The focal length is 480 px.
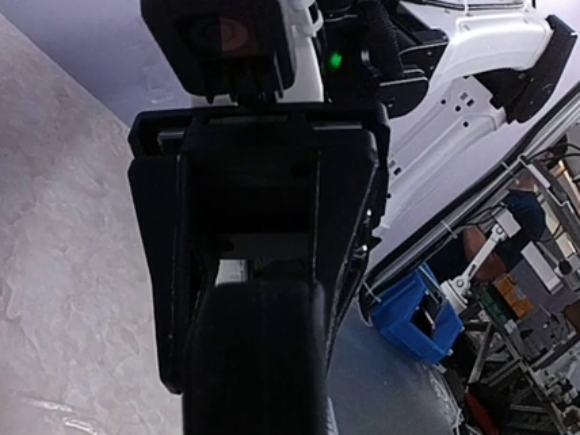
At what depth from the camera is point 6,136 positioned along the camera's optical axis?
0.361 metres

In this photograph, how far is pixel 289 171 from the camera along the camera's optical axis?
0.542 ft

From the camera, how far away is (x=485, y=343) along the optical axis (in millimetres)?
3737

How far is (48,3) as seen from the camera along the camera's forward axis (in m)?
0.564

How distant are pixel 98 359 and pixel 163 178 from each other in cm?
19.0

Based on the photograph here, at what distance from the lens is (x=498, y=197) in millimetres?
782

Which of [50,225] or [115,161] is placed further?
[115,161]

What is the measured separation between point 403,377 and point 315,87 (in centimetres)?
68.3

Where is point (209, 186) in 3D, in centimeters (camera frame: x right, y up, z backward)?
(-2.8, 1.1, -16.7)

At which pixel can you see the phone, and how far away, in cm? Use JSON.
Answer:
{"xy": [263, 409], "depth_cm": 5.4}

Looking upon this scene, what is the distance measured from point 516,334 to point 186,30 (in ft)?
13.631

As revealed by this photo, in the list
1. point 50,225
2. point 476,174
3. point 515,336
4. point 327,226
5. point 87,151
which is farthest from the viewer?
point 515,336

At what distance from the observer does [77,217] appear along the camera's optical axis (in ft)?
1.242

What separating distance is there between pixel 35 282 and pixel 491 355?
4054 mm

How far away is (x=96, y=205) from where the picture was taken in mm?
413

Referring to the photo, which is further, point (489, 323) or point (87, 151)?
point (489, 323)

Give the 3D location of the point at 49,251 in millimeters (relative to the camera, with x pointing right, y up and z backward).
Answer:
(-176, -27, -321)

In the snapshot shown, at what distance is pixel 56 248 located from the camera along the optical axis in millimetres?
330
